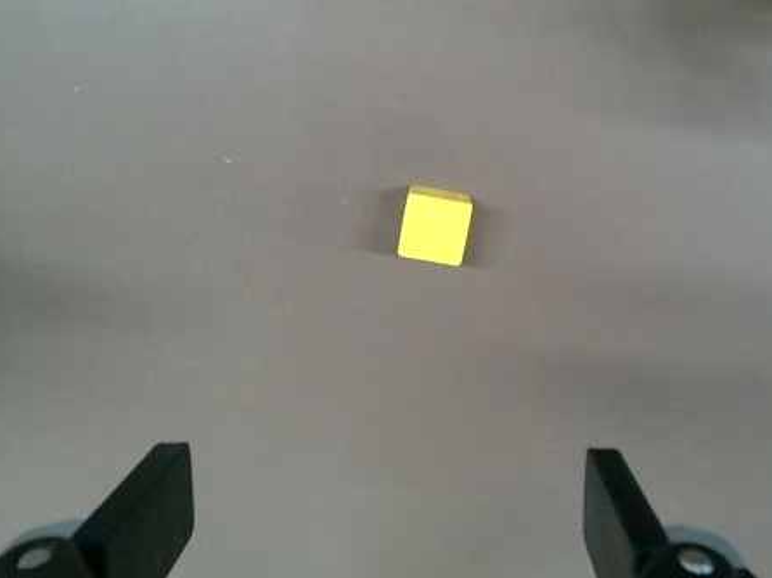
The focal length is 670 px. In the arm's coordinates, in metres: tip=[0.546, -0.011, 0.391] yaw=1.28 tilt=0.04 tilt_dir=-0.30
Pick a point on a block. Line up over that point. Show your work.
Block: pixel (435, 227)
Spot straight below the gripper: (420, 228)
Offset right in the image ≈ 0.011 m
Offset up in the image ≈ 0.000 m
Image right, in the arm's axes = (cos(yaw), sin(yaw)) = (cos(1.28), sin(1.28)) = (0.287, 0.958)
Image up, in the arm's axes = (-sin(yaw), cos(yaw)) = (-0.958, 0.287)
Move = offset right * image right + offset up * image up = 0.011 * (0.287, 0.958) + 0.000 * (-0.958, 0.287) = (0.003, 0.011) m
Goal = tip + move = (0.546, -0.011) + (0.003, 0.011) = (0.549, 0.000) m
Distance to move = sqrt(0.003^2 + 0.011^2) = 0.011 m
Lined up before moving (within 0.02 m)? 0.011 < 0.02, so yes
